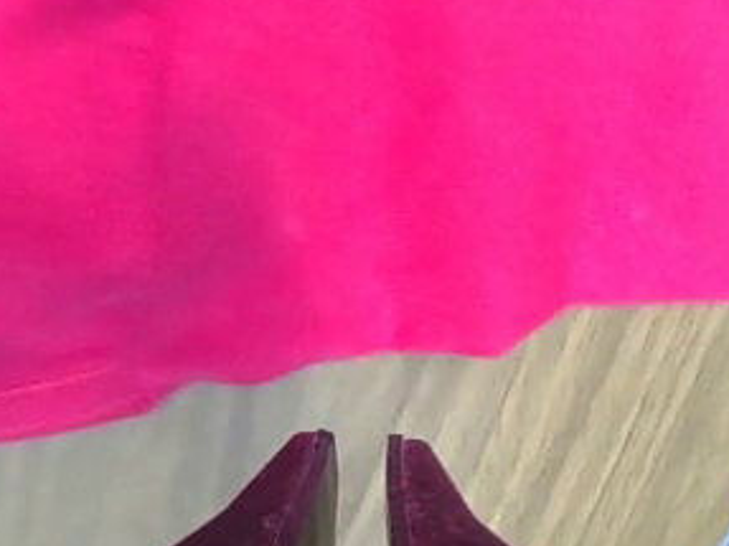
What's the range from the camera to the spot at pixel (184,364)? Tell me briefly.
Around 16.5 centimetres.

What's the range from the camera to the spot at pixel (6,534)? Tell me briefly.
Around 17.5 centimetres.

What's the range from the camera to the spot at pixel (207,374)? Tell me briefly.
Around 16.8 centimetres.

